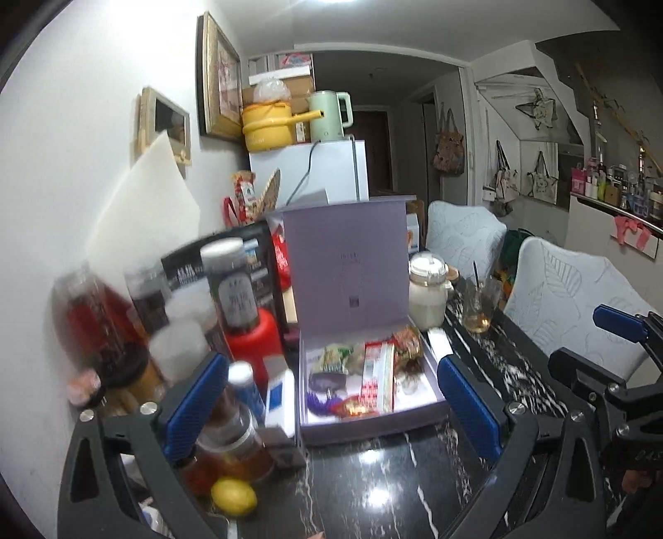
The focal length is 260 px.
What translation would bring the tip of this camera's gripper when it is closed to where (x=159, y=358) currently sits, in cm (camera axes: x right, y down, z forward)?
(-15.2, 3.4, 5.1)

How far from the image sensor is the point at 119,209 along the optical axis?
285 millimetres

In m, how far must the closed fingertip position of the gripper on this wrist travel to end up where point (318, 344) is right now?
0.39

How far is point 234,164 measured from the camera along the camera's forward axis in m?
0.99

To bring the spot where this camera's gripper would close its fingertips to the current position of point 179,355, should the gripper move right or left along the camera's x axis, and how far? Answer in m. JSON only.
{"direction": "left", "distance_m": 0.131}

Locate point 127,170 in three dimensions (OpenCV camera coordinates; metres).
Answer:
(-0.360, -0.194, 0.311)

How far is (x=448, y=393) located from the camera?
0.10 m

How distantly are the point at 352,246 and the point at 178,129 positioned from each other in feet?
1.65

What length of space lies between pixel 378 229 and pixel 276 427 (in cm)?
35.7

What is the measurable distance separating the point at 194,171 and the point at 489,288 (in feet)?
2.73

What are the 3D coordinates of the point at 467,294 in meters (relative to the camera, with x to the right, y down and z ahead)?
(0.297, 0.030, 0.494)

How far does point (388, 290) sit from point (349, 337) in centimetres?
12.3

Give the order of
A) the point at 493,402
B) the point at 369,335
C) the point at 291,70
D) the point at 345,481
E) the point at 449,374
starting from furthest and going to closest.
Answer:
1. the point at 291,70
2. the point at 369,335
3. the point at 345,481
4. the point at 449,374
5. the point at 493,402

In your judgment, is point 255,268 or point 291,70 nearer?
point 255,268

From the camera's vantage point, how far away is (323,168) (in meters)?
1.03

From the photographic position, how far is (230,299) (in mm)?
302

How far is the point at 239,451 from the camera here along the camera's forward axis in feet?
0.74

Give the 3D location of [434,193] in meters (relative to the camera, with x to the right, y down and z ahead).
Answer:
(1.293, -1.080, 2.827)

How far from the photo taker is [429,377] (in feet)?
1.31

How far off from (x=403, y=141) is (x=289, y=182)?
2986mm

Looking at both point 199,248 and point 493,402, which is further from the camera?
point 199,248

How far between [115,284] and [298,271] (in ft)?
1.03

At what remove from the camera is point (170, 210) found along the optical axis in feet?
1.44

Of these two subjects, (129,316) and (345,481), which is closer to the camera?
(345,481)

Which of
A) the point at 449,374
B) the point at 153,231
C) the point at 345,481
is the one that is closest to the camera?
the point at 449,374

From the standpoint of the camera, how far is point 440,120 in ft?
6.62

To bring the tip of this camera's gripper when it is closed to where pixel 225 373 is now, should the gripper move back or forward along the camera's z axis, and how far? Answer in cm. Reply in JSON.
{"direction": "back", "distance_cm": 2.4}
